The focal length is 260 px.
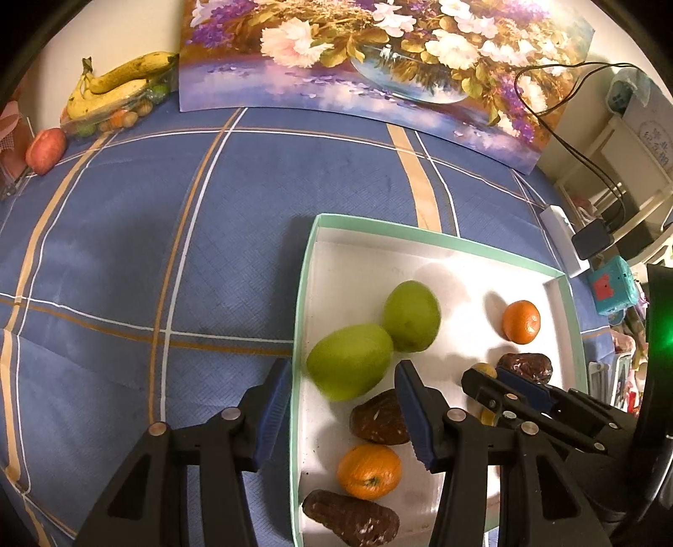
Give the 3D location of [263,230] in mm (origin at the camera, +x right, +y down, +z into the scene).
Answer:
(-59, -50, 187)

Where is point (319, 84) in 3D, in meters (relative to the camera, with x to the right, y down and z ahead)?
(-0.026, -0.268, 0.246)

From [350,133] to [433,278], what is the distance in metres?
0.20

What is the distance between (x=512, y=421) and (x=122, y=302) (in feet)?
0.83

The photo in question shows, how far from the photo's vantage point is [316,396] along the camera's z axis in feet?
0.49

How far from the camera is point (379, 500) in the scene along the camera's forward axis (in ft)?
0.42

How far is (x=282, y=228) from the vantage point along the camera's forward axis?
7.51 inches

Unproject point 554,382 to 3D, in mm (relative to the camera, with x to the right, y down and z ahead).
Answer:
(229, 92, 193)

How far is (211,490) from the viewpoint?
0.134ft

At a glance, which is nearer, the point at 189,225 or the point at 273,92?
the point at 189,225

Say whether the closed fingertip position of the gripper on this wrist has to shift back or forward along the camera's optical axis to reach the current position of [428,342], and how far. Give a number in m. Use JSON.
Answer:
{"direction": "forward", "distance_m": 0.022}

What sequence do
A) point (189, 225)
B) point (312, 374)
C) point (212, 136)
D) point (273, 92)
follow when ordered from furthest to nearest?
point (273, 92) > point (212, 136) > point (189, 225) > point (312, 374)

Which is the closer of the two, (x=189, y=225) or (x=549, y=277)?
(x=189, y=225)

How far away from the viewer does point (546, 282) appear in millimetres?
239

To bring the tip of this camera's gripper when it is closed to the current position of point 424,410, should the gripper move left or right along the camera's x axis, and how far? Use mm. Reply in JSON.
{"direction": "right", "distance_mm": 29}

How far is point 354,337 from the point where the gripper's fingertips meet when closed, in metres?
0.01

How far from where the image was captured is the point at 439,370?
0.17 meters

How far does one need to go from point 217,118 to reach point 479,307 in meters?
0.36

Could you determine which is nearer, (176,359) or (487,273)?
(176,359)

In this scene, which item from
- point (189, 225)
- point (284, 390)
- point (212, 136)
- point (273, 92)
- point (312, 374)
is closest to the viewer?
point (284, 390)

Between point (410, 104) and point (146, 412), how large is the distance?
43.1 centimetres

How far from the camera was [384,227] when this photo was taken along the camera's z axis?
0.18m

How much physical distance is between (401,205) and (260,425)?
0.21m

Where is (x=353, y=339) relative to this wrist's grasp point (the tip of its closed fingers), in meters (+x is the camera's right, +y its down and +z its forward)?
(0.007, -0.012, 0.001)

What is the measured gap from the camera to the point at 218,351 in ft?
0.49

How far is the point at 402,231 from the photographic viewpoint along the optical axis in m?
0.18

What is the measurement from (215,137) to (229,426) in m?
0.28
